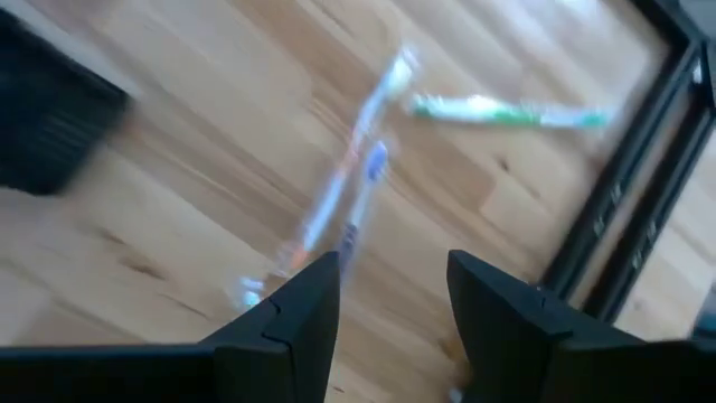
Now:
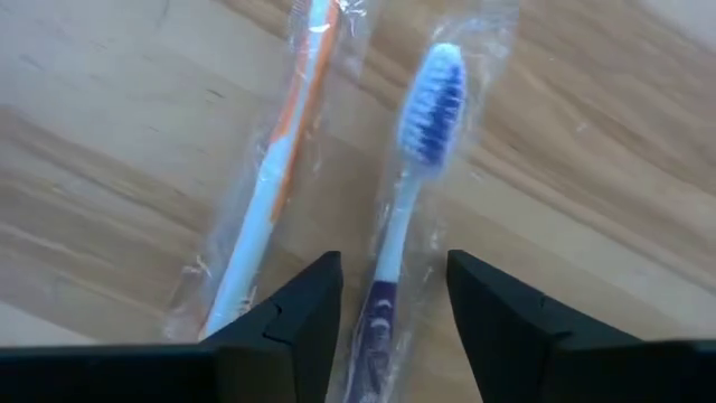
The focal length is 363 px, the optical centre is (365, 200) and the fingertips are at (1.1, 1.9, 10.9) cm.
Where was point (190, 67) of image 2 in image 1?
[304, 137]
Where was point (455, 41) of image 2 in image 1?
[384, 144]
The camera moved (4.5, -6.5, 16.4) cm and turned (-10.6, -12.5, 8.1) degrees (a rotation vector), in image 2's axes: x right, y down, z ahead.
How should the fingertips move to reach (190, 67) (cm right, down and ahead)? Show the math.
In image 1: (304, 137)
Lens distortion: small
Corrected for the turn = (304, 137) rotated by (10.6, 12.5, -8.1) degrees = (369, 70)
Parallax in x = 369 - 190 = 179 px
Pixels from centre = 369 - 365 = 4 px
Depth = (focal length * move right - pixels from centre * move ahead) / parallax = (363 * 4.5 - 4 * 16.4) / 179 = (1633.5 - 65.6) / 179 = 1567.9 / 179 = 8.8 cm
Right of the camera = (x - centre x) * depth / focal length = (190 - 365) * 8.8 / 363 = -4.2 cm
Down from the camera = (y - centre y) * depth / focal length = (67 - 200) * 8.8 / 363 = -3.2 cm
From the fingertips = (right, down, depth) - fingertips = (-4.2, -3.2, 8.8) - (1.1, 1.9, 10.9) = (-5.3, -5.1, -2.1) cm
Between the fingers? no
